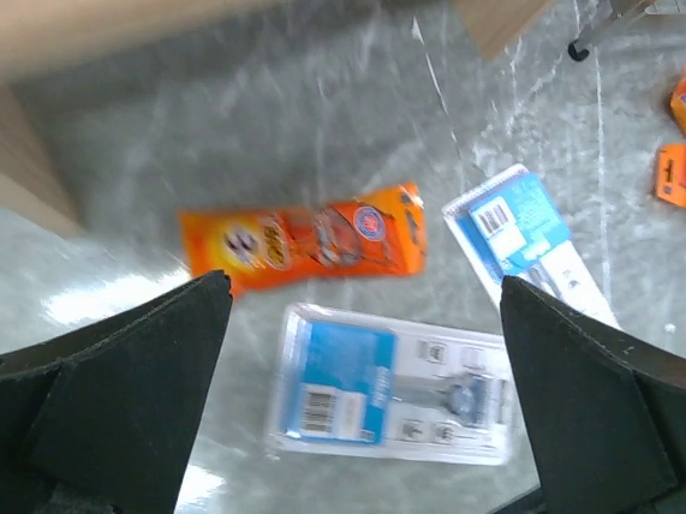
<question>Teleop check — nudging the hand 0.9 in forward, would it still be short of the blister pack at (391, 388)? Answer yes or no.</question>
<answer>Yes</answer>
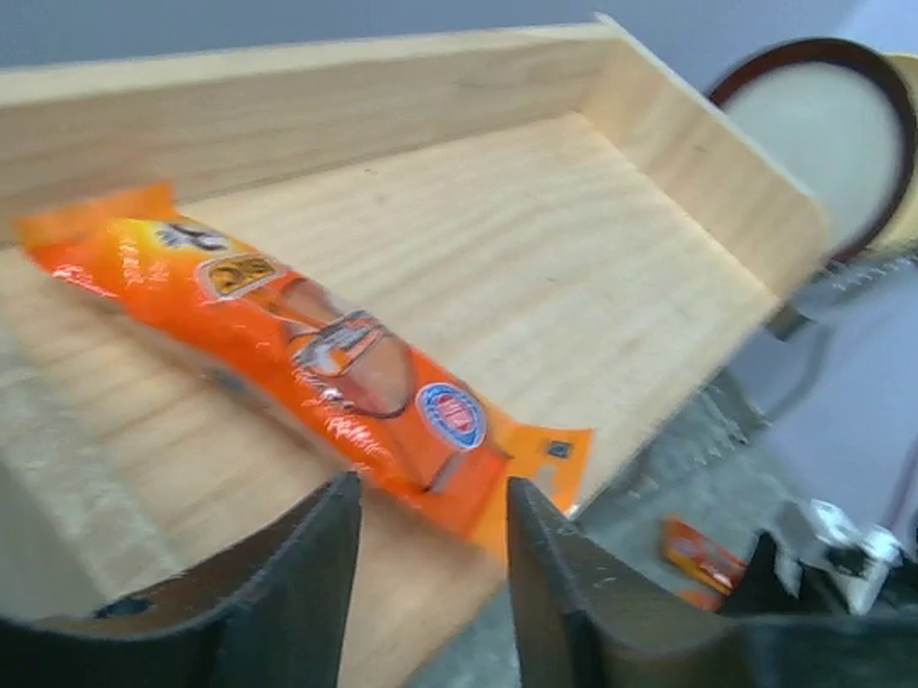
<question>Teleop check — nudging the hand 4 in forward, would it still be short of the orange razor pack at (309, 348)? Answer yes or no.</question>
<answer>No</answer>
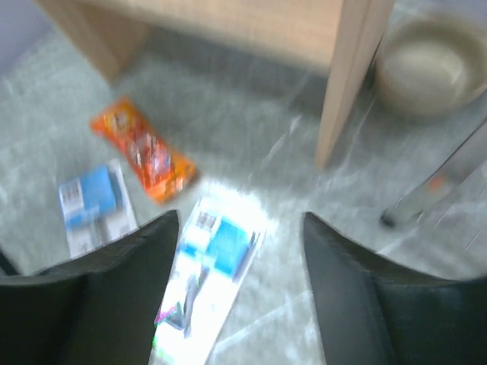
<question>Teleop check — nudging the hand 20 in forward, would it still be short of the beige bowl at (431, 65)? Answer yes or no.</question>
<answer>No</answer>
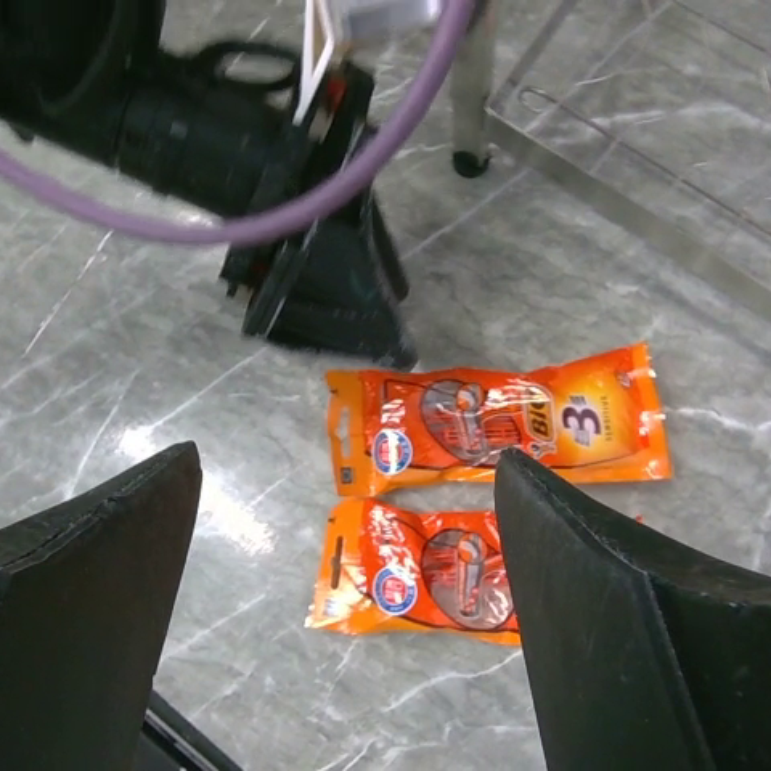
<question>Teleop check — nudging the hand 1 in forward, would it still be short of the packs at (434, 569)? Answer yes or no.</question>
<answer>Yes</answer>
